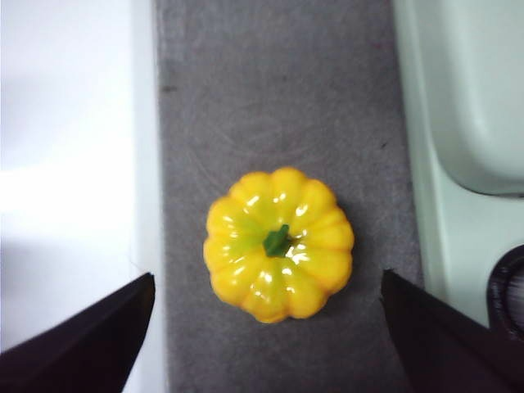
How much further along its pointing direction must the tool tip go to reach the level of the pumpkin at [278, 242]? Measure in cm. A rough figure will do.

4 centimetres

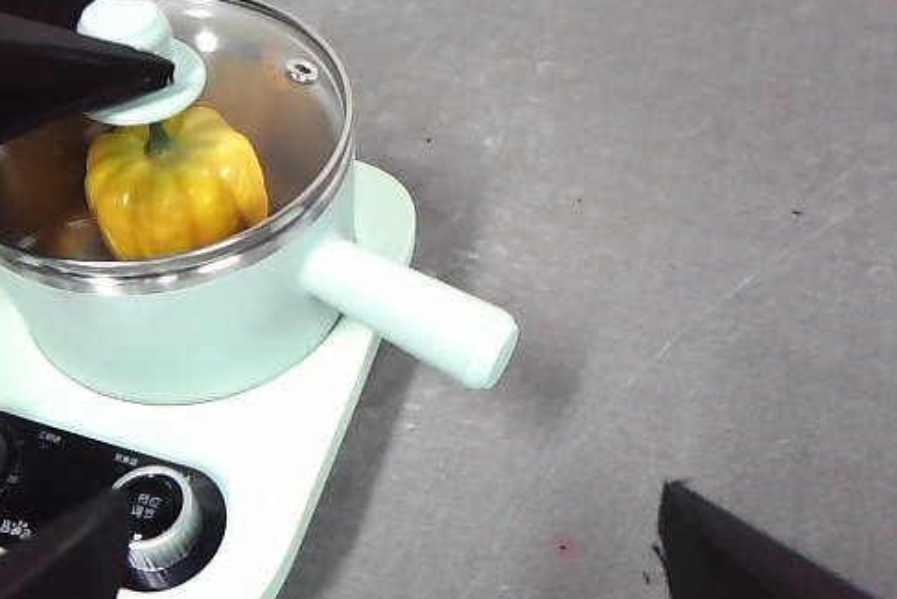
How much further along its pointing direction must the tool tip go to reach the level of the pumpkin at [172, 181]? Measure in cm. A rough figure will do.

25 centimetres

